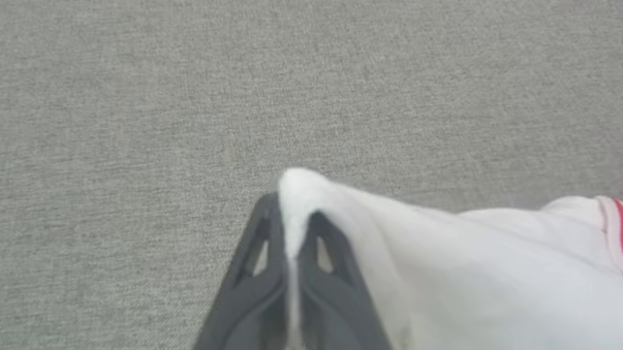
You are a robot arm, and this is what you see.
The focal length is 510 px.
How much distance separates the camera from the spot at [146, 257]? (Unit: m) 0.186 m
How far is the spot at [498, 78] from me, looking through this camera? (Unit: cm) 24.2 cm
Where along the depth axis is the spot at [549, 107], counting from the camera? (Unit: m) 0.233 m
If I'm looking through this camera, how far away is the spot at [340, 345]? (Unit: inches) 2.6 in
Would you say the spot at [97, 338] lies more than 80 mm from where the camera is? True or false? true
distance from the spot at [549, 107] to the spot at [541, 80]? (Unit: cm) 1.8 cm
